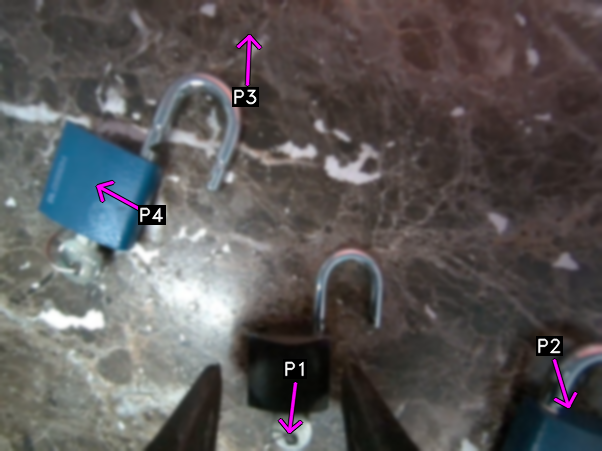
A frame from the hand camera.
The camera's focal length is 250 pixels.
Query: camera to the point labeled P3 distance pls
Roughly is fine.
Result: 97 mm.
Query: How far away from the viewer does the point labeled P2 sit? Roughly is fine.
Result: 104 mm.
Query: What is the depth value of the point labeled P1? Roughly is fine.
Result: 101 mm.
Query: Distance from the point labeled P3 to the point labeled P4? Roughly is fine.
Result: 78 mm.
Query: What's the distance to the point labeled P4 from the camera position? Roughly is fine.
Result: 88 mm.
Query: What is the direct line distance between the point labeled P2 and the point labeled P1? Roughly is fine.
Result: 108 mm.
